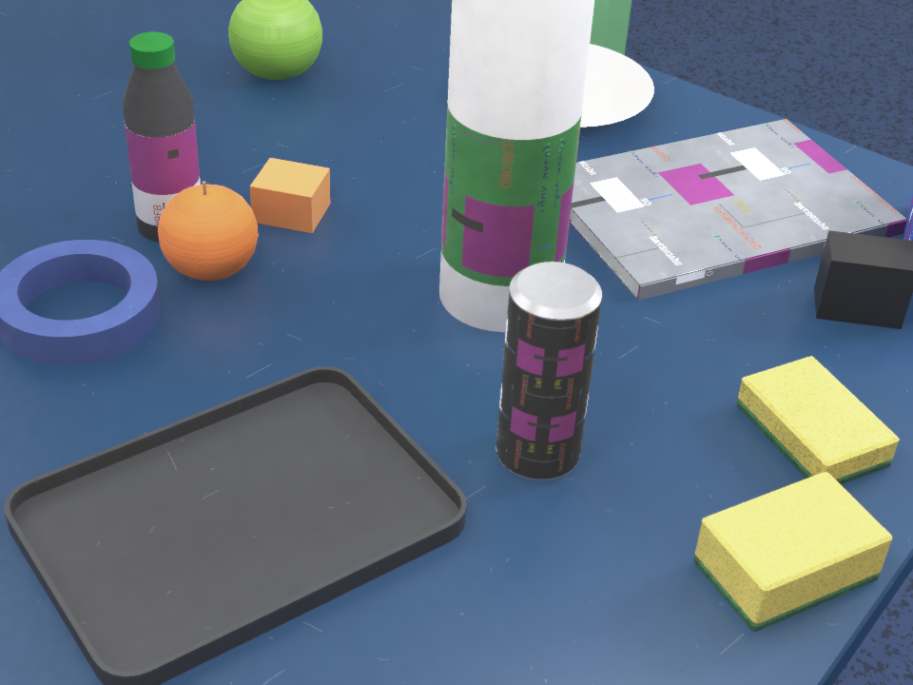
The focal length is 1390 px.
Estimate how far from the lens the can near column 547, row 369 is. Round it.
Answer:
0.80 metres
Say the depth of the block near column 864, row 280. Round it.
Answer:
0.97 metres
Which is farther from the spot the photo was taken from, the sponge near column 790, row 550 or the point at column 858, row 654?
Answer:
the point at column 858, row 654
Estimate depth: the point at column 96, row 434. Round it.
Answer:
0.87 metres
